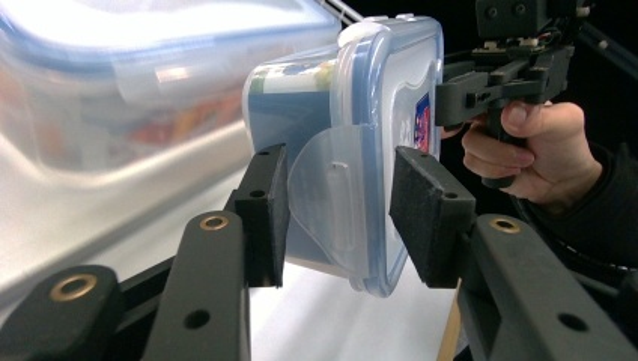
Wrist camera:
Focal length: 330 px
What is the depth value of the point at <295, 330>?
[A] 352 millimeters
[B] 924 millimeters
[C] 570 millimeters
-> [A]
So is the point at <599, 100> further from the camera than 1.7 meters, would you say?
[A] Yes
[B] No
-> [B]
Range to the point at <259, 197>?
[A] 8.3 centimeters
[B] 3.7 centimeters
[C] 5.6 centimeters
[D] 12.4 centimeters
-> [A]
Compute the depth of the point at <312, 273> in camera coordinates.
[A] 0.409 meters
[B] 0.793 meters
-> [A]
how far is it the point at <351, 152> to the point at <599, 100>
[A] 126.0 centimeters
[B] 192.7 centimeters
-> [A]
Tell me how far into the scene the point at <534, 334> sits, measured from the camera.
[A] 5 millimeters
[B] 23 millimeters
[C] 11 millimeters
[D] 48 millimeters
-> [D]
